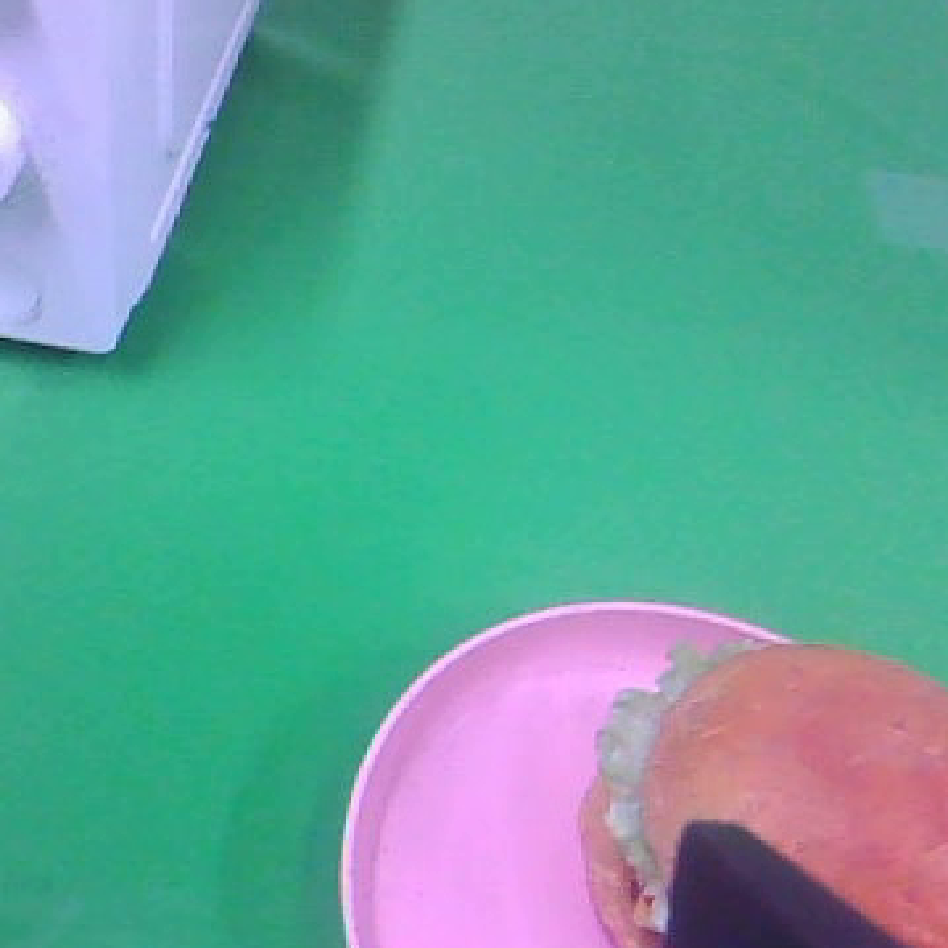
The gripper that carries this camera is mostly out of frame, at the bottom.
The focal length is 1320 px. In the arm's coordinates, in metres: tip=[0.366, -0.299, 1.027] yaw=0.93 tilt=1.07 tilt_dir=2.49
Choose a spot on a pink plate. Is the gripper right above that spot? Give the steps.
Pink plate: pixel (468, 846)
Spot straight below the gripper: below the picture
Offset right in the picture ≈ 0.063 m
Offset up in the picture ≈ 0.142 m
Picture right, in the arm's axes = (cos(yaw), sin(yaw)) = (cos(0.93), sin(0.93)) = (0.598, 0.802)
Picture up, in the arm's axes = (-sin(yaw), cos(yaw)) = (-0.802, 0.598)
Move = offset right × picture right + offset up × picture up = 0.063 × (0.598, 0.802) + 0.142 × (-0.802, 0.598) = (-0.076, 0.135) m
New position = tip + move = (0.366, -0.299) + (-0.076, 0.135) = (0.290, -0.164) m
Length of the move = √((-0.076)² + 0.135²) = 0.155 m
Lined up (within 0.02 m)? 0.155 ≥ 0.02, so no
